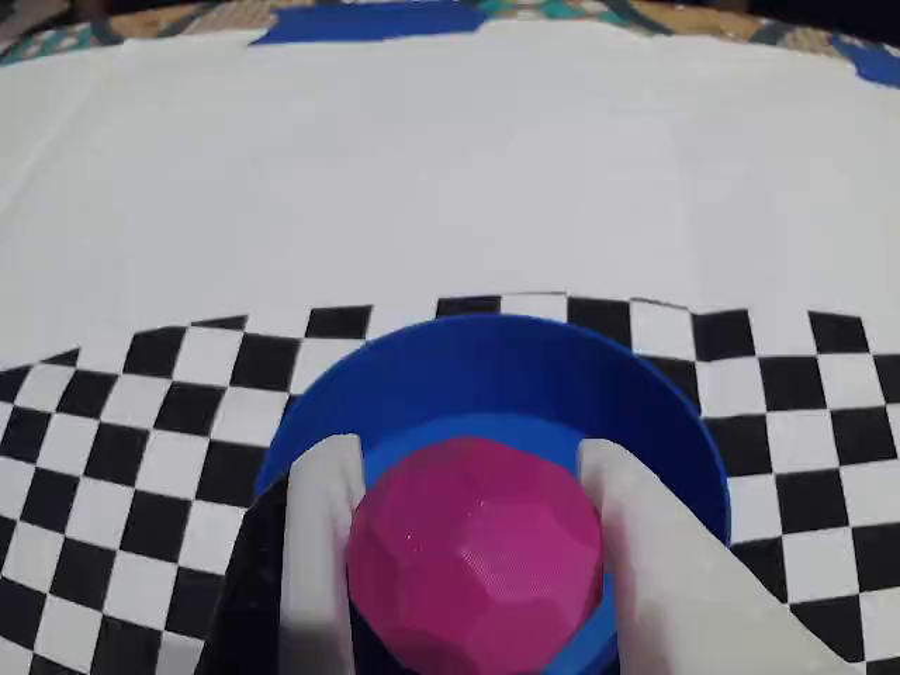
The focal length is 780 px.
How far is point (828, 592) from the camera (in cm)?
17.2
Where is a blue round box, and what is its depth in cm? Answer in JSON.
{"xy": [536, 386], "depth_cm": 20.4}
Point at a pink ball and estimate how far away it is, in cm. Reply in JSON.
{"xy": [476, 549], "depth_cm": 8.3}
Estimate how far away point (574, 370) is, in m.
0.194
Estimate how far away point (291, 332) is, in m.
0.233
